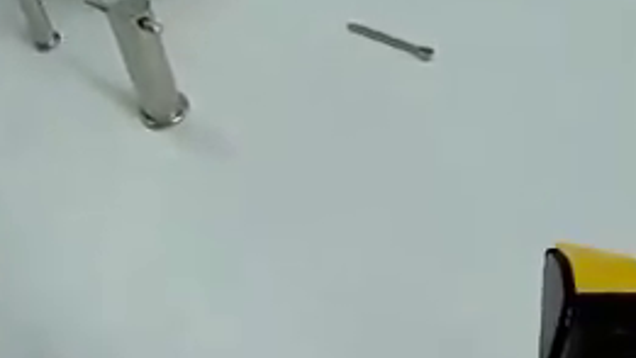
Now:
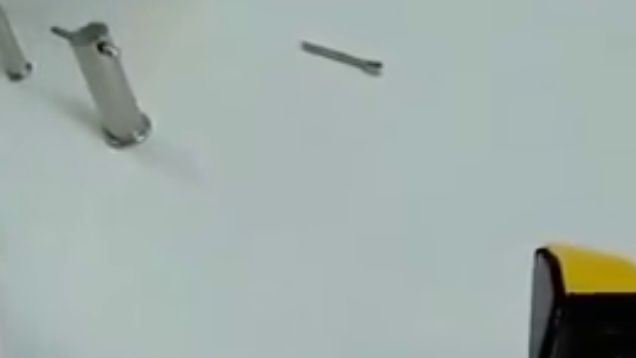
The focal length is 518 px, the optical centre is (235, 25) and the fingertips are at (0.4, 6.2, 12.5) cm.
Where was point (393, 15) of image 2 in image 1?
out of view
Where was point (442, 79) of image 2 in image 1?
[486, 68]
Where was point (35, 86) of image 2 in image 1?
[64, 59]
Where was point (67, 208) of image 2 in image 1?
[96, 189]
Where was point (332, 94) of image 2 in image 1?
[372, 78]
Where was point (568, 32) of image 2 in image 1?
[611, 27]
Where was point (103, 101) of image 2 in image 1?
[141, 79]
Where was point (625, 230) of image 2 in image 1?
out of view
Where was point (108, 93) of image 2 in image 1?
[146, 71]
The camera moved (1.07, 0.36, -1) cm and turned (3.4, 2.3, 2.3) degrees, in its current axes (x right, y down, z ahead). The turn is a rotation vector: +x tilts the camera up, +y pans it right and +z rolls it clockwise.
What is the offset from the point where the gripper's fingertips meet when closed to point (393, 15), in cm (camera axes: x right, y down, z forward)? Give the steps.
In image 1: out of view, so can't triangulate
Estimated depth: about 31.3 cm
Right of the camera: about 9.9 cm
Down from the camera: about -0.6 cm
Offset = (right, down, depth) - fingertips = (9.9, -0.6, 31.3) - (0.4, 6.2, 12.5) = (9.5, -6.8, 18.8) cm
Is that point where the fingertips would close? no
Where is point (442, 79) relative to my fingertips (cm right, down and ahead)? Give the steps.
In image 1: (486, 68)
Lens distortion: too large to triangulate
Estimated depth: about 25.8 cm
Right of the camera: about 10.9 cm
Down from the camera: about 2.8 cm
Offset = (right, down, depth) - fingertips = (10.9, 2.8, 25.8) - (0.4, 6.2, 12.5) = (10.5, -3.4, 13.3) cm
Is that point where the fingertips would close? no
